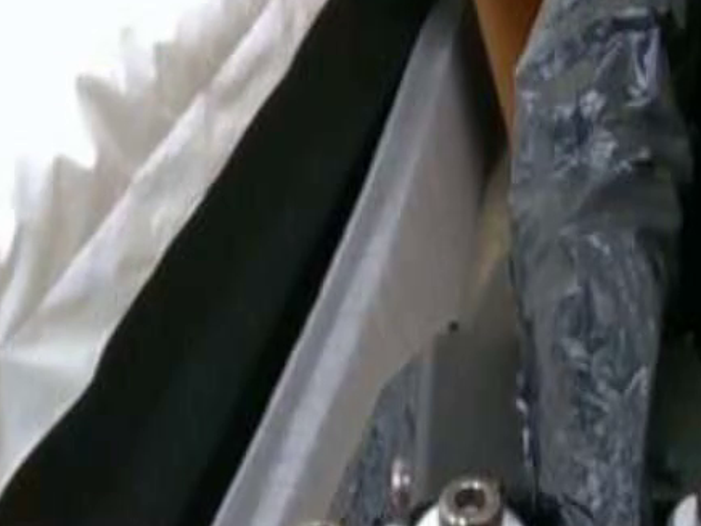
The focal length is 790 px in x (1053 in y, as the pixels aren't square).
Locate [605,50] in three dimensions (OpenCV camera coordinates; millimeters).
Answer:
(38, -24, 115)

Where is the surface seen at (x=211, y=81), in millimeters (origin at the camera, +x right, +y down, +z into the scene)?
(-87, -88, 534)

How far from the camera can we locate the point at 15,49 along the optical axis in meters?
0.406

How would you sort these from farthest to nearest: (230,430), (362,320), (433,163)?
(433,163) > (362,320) > (230,430)

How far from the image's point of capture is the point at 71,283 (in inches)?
16.54

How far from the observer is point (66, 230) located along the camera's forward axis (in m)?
0.414

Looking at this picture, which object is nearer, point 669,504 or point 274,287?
point 669,504

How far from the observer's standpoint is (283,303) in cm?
63.8

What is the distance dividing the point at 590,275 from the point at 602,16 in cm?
3.6

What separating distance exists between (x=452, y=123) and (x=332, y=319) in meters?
0.327

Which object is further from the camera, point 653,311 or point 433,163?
point 433,163

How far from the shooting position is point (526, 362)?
0.334 feet

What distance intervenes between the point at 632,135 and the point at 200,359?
47.4 centimetres

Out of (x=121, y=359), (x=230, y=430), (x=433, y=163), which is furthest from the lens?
(x=433, y=163)

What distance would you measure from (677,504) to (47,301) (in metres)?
0.367

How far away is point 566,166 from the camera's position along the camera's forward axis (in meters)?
0.109

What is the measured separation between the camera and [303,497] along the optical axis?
56.7 cm

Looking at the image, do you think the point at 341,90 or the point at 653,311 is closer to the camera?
the point at 653,311

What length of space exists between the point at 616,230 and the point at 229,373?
0.494 metres

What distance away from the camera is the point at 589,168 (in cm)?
10.7

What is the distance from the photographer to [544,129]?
114 millimetres

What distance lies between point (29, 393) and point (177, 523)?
0.154m

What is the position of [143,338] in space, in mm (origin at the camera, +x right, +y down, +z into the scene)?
(-126, 36, 515)
